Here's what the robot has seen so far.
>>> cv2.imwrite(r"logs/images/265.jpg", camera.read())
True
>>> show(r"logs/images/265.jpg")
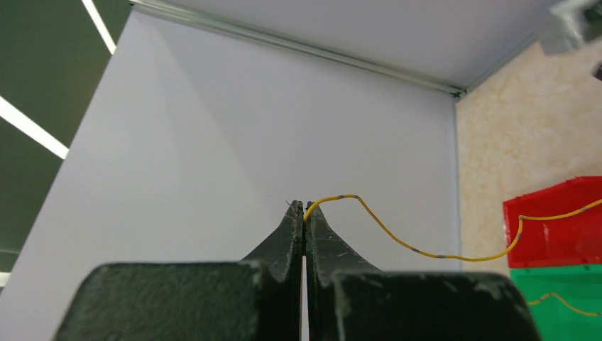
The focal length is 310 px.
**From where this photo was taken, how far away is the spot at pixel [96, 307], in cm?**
3 cm or so.

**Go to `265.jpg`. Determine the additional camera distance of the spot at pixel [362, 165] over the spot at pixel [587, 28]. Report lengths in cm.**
64 cm behind.

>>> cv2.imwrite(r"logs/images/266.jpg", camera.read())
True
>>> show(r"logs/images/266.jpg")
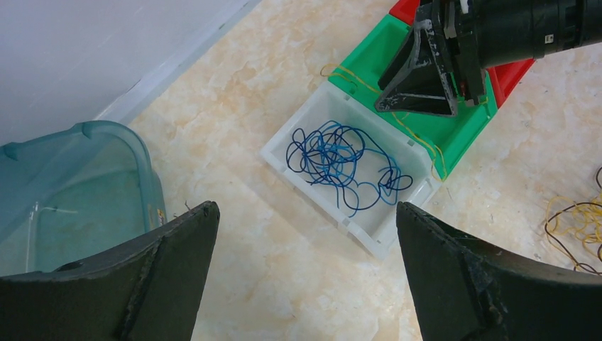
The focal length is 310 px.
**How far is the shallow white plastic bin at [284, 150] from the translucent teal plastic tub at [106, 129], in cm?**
roughly 22 cm

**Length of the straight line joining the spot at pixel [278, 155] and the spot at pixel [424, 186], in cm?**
That's roughly 17 cm.

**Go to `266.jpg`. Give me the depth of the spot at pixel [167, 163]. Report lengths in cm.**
Somewhere near 44 cm.

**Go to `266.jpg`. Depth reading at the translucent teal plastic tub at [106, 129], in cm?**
Looks like 37 cm.

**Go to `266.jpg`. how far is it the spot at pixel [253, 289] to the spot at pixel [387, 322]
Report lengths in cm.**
Best guess: 16 cm.

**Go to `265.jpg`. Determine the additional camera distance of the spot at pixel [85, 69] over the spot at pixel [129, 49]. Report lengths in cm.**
Estimated 66 cm.

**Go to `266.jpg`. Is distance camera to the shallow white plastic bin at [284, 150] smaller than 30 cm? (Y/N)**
N.

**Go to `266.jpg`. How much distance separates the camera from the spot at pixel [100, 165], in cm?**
About 43 cm.

